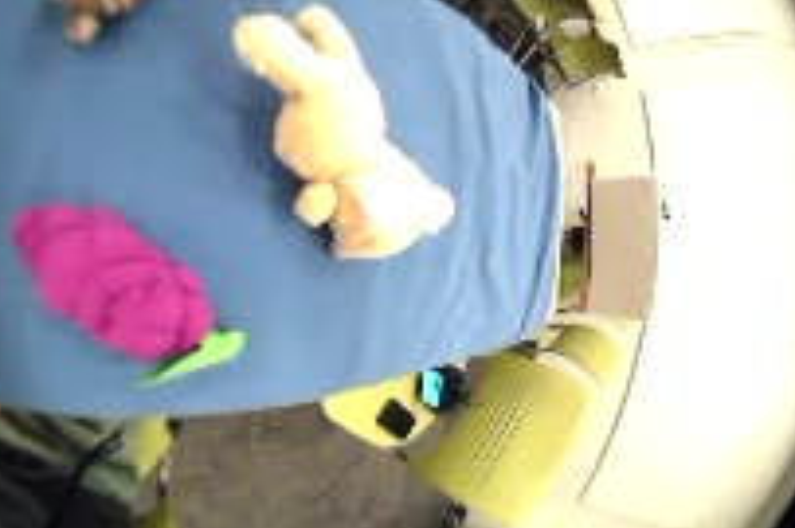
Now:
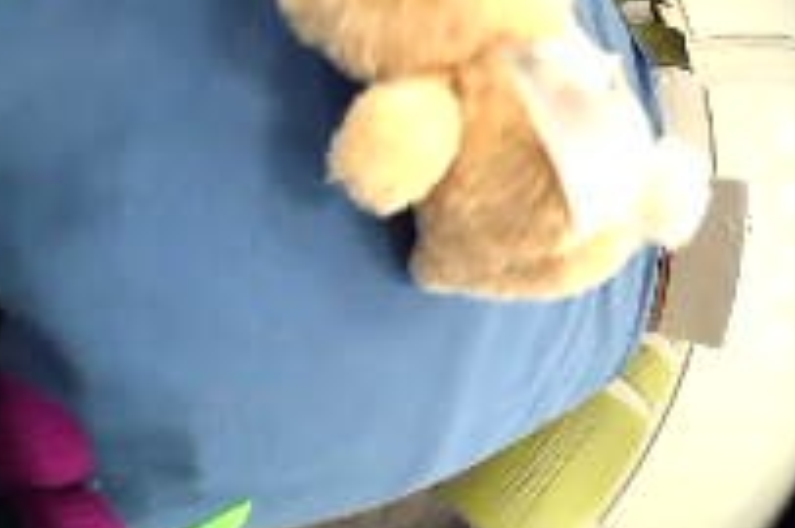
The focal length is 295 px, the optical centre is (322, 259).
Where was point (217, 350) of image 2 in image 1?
[256, 289]
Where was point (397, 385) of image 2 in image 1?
[335, 311]
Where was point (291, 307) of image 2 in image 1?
[285, 271]
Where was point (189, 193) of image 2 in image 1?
[247, 227]
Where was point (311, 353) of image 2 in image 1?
[294, 292]
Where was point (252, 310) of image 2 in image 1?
[270, 272]
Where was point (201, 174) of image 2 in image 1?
[251, 220]
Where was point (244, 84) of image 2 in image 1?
[265, 184]
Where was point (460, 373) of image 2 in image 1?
[369, 309]
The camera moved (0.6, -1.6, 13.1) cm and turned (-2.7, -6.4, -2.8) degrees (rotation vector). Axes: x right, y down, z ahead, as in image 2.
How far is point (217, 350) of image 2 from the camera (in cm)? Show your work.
Match in image 1: (256, 289)
Lens distortion: small
With the camera's turn undone = (256, 289) rotated by (2.7, 6.4, 2.8) degrees = (289, 272)
Disparity in y = 272 - 350 = -78 px
Pixels from centre = 272 - 259 = 13 px
Depth = (focal length * move down - pixels from centre * move ahead) / disparity = (295 * (-1.6) - 13 * 13.1) / (-78) = (-472 - 170.3) / (-78) = -642.3 / (-78) = 8.2 cm
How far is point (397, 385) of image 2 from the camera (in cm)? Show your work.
Match in image 1: (335, 311)
Lens distortion: too large to triangulate
Depth ~ 10.7 cm
